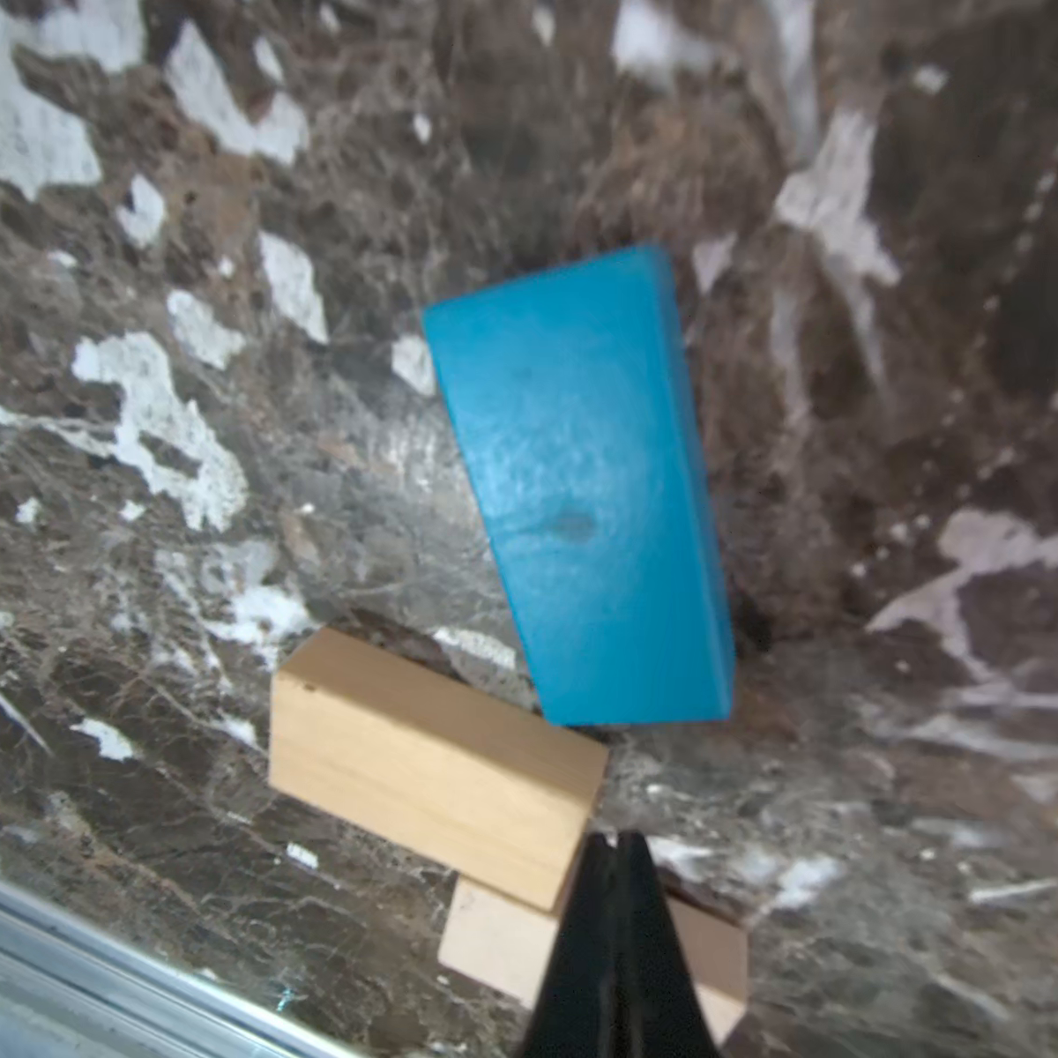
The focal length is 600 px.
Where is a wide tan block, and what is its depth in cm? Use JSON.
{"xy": [396, 747], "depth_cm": 10.4}
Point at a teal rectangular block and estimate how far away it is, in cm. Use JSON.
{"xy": [560, 365], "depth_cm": 7.2}
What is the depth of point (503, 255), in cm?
8.2
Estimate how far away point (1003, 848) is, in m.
0.103
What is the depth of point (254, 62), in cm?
8.0
